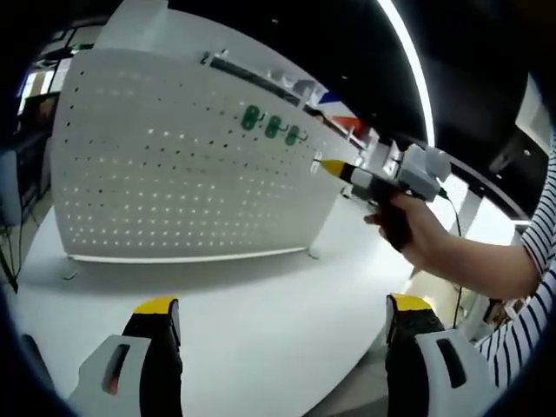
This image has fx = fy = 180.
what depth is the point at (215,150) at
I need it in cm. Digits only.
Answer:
28.3
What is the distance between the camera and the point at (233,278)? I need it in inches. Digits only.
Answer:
14.9
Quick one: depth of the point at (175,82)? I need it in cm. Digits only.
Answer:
18.1
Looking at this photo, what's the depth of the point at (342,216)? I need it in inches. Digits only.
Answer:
48.4
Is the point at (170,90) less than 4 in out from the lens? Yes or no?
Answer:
No
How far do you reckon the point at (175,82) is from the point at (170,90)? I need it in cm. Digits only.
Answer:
1.4
